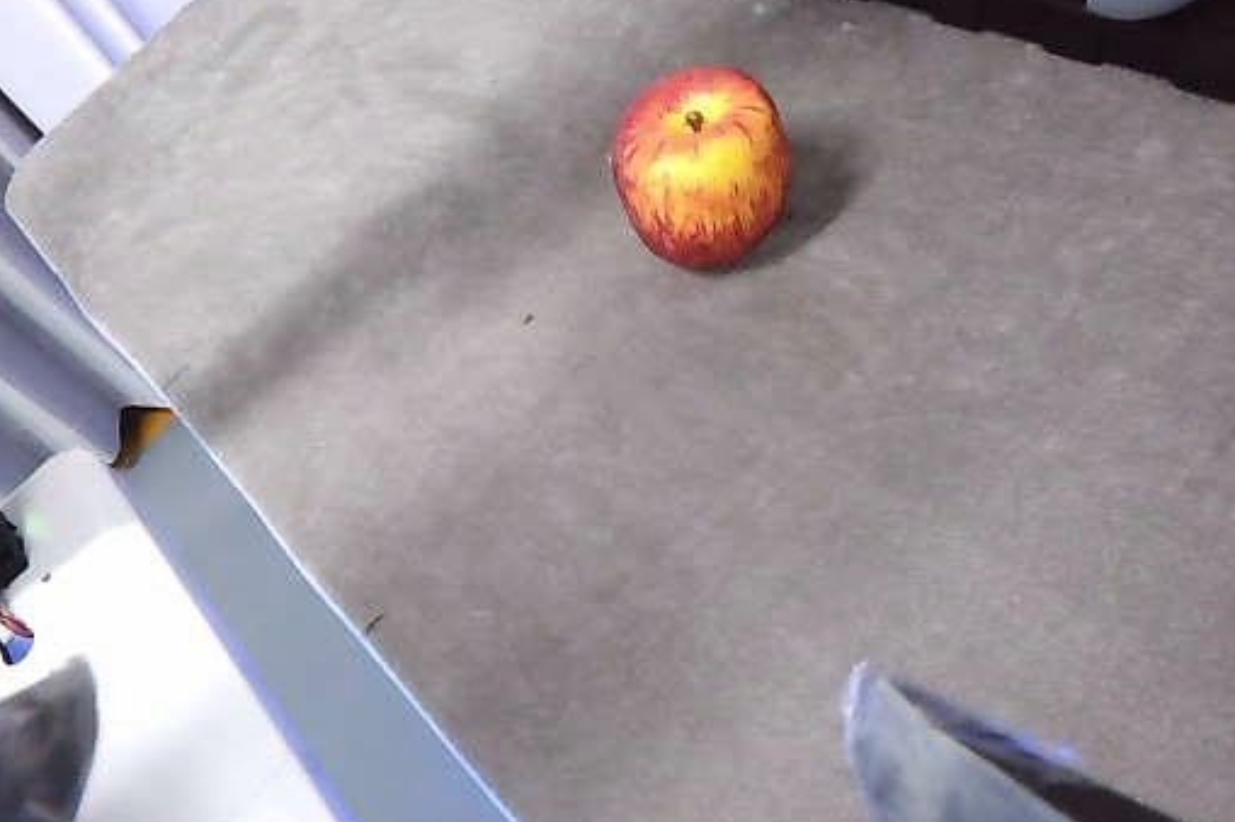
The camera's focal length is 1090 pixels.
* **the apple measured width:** 0.068 metres.
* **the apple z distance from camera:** 0.422 metres.
